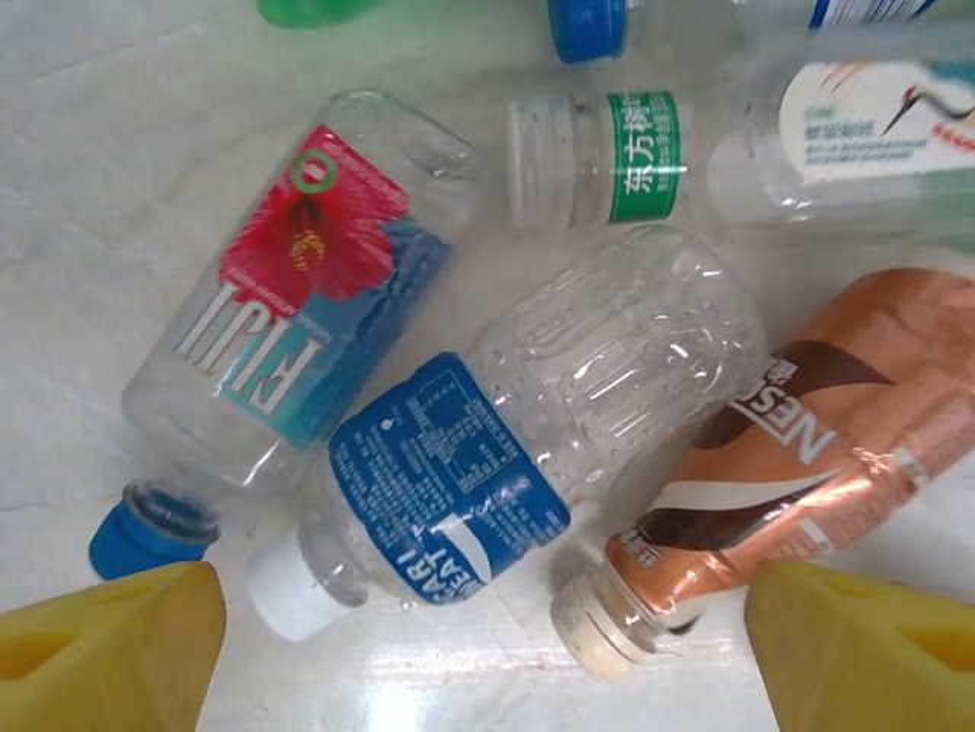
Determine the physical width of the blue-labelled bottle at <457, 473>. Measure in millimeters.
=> 60
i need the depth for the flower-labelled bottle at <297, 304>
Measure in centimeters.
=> 16.1
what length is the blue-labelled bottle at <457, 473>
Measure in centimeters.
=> 16.2
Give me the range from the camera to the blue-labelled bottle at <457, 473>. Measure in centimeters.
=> 15.2
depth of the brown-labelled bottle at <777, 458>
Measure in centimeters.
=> 16.7
